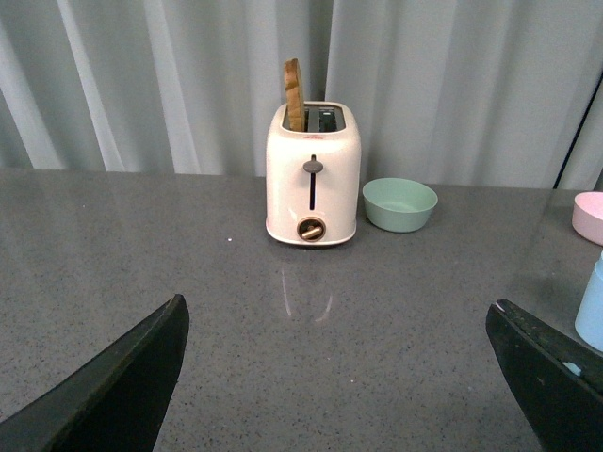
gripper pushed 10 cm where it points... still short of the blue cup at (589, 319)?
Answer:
yes
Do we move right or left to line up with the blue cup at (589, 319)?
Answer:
right
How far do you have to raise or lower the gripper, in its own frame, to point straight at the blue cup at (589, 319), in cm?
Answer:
down 21.7 cm
